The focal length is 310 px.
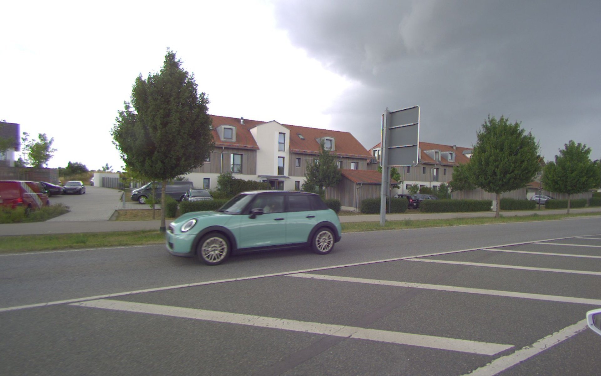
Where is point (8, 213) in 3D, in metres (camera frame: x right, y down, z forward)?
(-13.54, 1.01, 14.20)

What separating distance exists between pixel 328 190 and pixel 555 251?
22.7m

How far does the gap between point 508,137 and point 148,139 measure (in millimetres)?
23594

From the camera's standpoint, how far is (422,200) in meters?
28.4

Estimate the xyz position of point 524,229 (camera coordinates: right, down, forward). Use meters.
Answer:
(8.83, 1.50, 12.27)

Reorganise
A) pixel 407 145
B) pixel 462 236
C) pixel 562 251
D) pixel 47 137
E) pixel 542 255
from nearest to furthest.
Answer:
pixel 542 255 → pixel 562 251 → pixel 462 236 → pixel 407 145 → pixel 47 137

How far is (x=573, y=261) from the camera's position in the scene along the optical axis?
681 centimetres

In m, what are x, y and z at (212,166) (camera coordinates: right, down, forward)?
(-10.08, -2.51, 34.30)

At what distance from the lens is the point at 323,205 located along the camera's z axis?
7.74 metres

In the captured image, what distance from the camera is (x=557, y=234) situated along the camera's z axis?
11034 millimetres

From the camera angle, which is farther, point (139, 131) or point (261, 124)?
point (261, 124)

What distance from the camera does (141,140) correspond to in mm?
11120

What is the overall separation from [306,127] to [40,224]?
36.0 m

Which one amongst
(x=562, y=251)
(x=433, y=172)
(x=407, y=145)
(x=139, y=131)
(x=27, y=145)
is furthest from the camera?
(x=433, y=172)

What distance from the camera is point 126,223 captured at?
1443cm

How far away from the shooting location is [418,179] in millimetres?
51122

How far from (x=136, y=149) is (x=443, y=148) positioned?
53917mm

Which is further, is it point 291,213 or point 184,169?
point 184,169

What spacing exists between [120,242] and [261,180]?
26.6 meters

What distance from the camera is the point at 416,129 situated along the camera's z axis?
591 inches

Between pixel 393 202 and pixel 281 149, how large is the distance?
55.8ft

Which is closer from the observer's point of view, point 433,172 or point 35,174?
point 35,174

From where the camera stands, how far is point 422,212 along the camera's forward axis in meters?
25.1
